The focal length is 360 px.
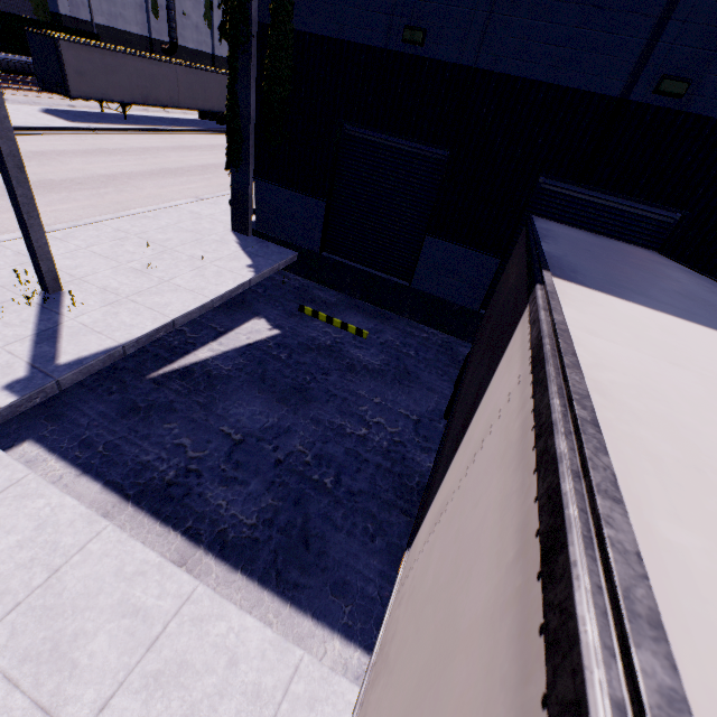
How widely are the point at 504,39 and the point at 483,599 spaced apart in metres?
9.57

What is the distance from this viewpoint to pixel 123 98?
75.9ft

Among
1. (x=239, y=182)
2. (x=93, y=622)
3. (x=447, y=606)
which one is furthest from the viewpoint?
(x=239, y=182)

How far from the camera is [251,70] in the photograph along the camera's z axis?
9.09m

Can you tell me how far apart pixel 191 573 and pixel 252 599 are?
795 millimetres

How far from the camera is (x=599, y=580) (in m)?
0.66

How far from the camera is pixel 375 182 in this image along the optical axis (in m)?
9.55

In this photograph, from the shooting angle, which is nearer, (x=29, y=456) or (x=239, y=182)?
(x=29, y=456)

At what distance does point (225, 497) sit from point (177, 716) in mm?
2388

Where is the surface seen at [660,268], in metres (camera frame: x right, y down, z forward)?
(4.16, -1.24, 4.95)

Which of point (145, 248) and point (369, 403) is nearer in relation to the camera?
point (369, 403)

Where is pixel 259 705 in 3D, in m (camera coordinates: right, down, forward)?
(-0.85, 2.97, 3.07)

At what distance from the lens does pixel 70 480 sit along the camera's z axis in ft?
15.7

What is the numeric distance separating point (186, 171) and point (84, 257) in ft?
37.0

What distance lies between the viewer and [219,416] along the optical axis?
6332 mm

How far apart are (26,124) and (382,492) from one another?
24251mm

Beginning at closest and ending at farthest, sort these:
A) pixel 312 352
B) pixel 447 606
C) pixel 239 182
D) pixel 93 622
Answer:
pixel 447 606 → pixel 93 622 → pixel 312 352 → pixel 239 182

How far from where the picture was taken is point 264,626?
3.51 metres

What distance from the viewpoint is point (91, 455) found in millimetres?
5160

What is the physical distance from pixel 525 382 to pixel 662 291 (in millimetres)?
2555

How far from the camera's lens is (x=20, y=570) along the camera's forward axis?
3486mm

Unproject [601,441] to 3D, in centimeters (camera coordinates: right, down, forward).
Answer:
(59, 20, 87)

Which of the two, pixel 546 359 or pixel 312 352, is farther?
pixel 312 352
